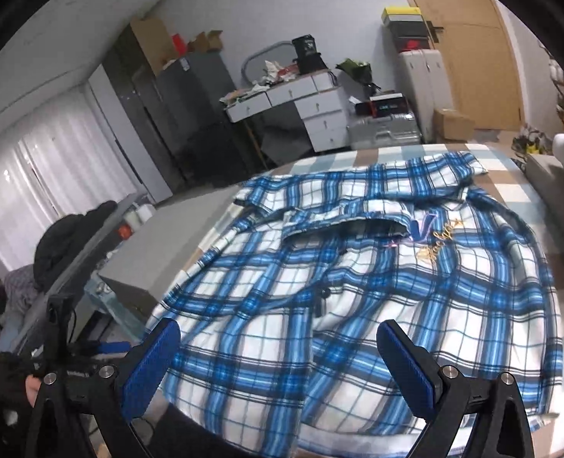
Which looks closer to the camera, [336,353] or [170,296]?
[336,353]

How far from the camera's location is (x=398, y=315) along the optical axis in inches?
8.45

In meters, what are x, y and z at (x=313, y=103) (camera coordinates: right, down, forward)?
(0.223, -0.909, 1.530)

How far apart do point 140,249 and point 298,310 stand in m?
0.499

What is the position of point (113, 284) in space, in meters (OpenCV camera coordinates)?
(-0.452, 0.138, 0.507)

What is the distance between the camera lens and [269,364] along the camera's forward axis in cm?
23.7

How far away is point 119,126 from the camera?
2.123 metres

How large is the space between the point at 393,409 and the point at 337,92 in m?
1.718

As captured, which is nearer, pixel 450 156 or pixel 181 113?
pixel 450 156

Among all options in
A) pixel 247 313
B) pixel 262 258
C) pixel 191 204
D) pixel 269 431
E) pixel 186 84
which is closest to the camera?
pixel 269 431

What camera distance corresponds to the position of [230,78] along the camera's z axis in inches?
75.27

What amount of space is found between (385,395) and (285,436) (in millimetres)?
109

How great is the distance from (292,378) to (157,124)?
2.585m

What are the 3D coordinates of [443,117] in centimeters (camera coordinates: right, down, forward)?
(87.3, -63.2, 96.7)

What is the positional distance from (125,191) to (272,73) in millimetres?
2313

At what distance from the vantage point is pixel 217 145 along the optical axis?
6.584 feet

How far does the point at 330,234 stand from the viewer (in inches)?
14.21

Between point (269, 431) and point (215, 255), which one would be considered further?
point (215, 255)

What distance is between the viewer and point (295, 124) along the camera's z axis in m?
1.898

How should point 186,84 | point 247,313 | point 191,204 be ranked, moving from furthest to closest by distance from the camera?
point 186,84, point 191,204, point 247,313

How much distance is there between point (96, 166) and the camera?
2.185 meters

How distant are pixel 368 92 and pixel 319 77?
1.373ft

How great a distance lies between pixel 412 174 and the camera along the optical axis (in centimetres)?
38.6
